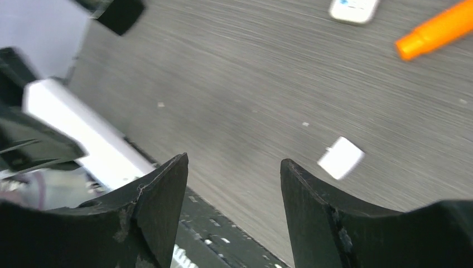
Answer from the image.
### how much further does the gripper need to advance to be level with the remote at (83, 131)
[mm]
39 millimetres

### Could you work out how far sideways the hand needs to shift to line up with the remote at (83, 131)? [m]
left: 0.118 metres

